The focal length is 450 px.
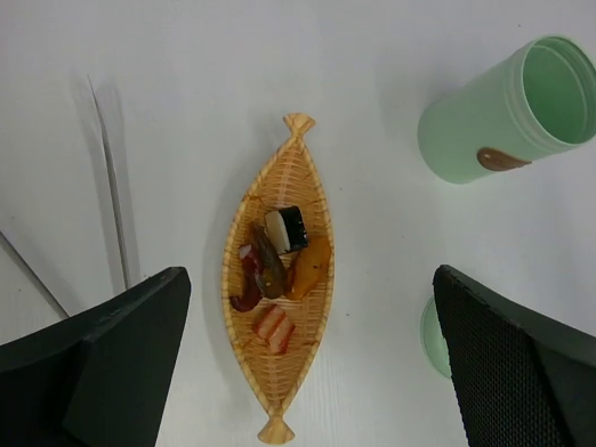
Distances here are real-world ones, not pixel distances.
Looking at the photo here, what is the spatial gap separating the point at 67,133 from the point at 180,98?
0.11 meters

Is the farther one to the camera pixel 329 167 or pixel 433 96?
pixel 433 96

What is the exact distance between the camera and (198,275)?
419mm

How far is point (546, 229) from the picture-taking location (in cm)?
56.5

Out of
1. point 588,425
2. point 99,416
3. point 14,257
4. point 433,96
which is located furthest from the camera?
point 433,96

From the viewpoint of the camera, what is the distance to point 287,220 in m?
0.40

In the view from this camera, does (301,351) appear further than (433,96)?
No

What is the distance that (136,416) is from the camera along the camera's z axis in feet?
0.36

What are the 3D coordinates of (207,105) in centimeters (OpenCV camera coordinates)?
(-9.0, -11.8, 44.3)

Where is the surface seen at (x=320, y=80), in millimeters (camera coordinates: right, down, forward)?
(25, -158, 488)

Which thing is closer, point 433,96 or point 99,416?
point 99,416

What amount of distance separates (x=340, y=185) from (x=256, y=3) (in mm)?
216

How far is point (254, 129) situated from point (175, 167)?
89 mm

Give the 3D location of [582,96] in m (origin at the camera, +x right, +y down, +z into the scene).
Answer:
(0.278, -0.124, 0.426)

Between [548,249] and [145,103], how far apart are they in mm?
508

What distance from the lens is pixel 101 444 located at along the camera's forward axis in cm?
9.2

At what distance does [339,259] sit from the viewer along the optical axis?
467 millimetres

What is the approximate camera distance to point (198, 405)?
404 mm

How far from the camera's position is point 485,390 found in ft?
0.35

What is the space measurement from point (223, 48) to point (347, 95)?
0.470 feet

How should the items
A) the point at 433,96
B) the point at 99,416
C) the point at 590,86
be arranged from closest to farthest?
1. the point at 99,416
2. the point at 590,86
3. the point at 433,96

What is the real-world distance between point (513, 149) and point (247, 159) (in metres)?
0.26

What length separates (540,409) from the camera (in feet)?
0.26
